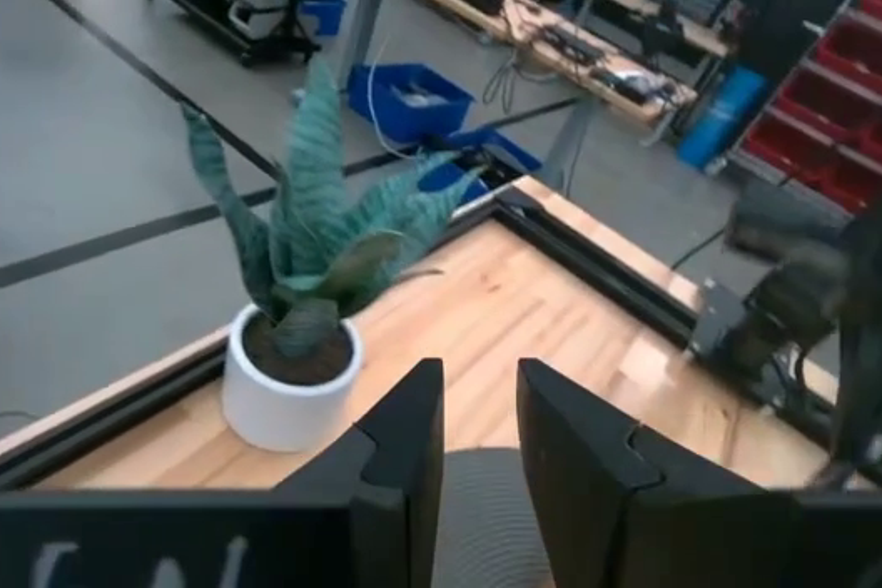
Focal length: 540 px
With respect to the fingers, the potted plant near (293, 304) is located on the left.
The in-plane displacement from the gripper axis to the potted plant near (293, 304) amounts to 9.8 centimeters left and 6.7 centimeters down.
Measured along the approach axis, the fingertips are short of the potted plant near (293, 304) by 21.6 centimeters.
